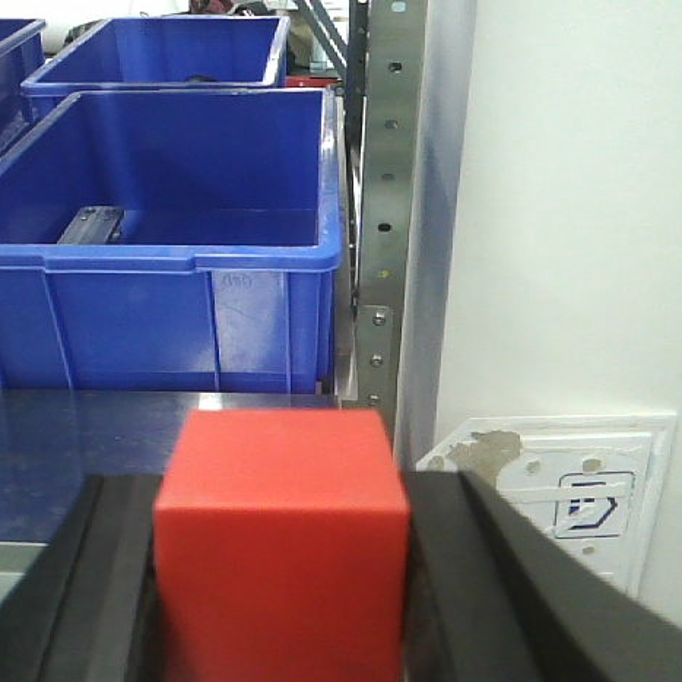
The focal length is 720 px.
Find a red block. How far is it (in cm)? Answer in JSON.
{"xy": [282, 498], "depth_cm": 8.5}
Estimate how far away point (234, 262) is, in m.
0.57
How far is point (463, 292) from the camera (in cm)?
82.5
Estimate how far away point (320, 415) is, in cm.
10.9
